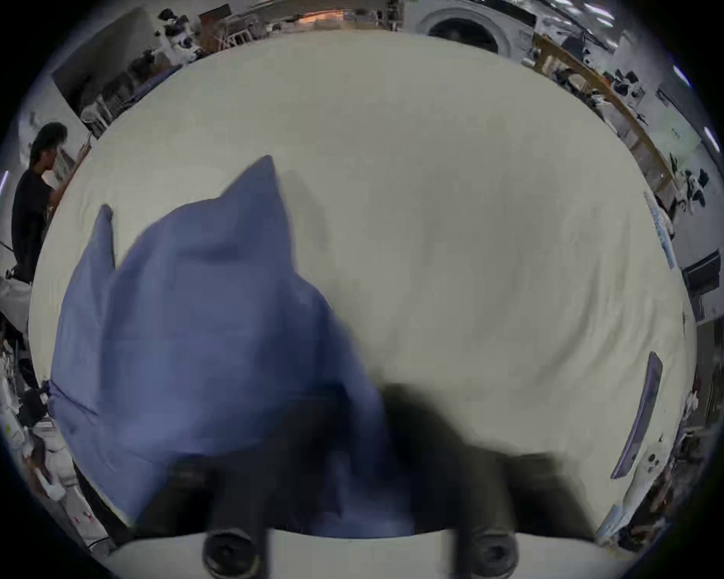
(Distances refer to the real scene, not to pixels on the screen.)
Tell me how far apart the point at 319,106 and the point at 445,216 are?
0.579 feet

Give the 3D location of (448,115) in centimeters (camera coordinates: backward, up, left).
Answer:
(-17.5, 18.8, -9.3)

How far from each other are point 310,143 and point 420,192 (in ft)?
0.34

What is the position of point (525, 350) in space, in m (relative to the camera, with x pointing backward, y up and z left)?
(-0.127, -0.044, -0.121)

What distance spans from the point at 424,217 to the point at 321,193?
3.11 inches

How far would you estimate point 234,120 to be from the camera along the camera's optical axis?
17.1 cm

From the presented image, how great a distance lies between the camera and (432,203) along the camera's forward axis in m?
0.15

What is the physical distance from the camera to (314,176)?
0.15 meters

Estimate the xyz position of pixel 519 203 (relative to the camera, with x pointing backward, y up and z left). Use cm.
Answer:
(-15.1, 7.7, -13.9)

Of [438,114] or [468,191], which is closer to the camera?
[468,191]

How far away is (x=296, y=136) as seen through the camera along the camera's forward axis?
0.16m

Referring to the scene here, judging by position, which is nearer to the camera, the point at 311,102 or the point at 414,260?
the point at 414,260

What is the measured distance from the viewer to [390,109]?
173mm

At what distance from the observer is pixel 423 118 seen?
0.17 meters

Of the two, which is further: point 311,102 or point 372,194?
point 311,102

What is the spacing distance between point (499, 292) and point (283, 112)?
262 millimetres

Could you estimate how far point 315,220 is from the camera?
152 mm

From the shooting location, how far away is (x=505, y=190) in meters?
0.15

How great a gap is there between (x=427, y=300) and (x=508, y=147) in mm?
200

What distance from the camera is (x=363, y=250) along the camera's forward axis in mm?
145

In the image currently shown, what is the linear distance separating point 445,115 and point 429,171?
9.9cm
